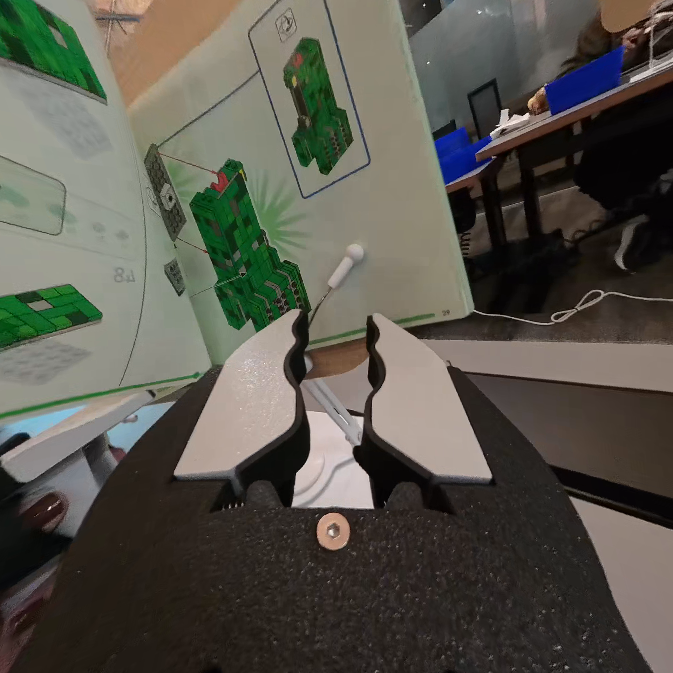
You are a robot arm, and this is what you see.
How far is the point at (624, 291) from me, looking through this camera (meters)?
approximately 1.325 meters
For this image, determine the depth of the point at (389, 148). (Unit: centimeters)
approximately 13.1 centimeters
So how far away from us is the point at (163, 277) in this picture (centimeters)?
approximately 18.4 centimeters
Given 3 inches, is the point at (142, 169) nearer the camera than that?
no
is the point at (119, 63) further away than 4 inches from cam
yes
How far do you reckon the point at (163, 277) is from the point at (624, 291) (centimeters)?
approximately 186.5 centimeters
